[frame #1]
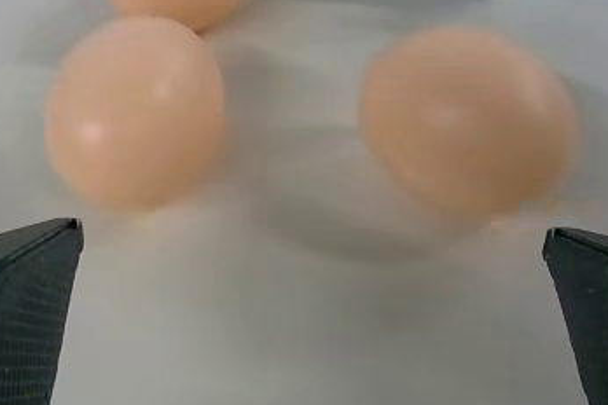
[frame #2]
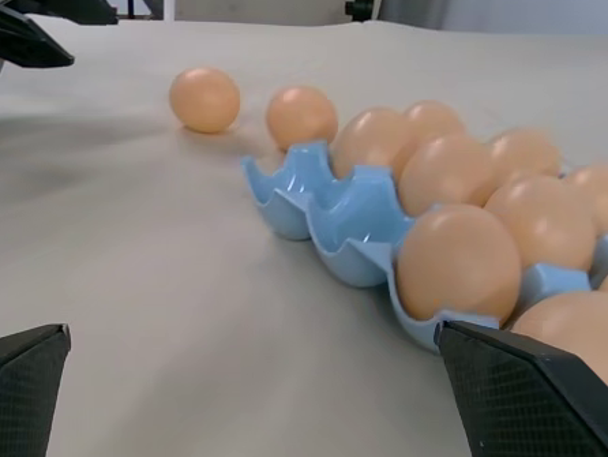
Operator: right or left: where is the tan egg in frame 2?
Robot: right
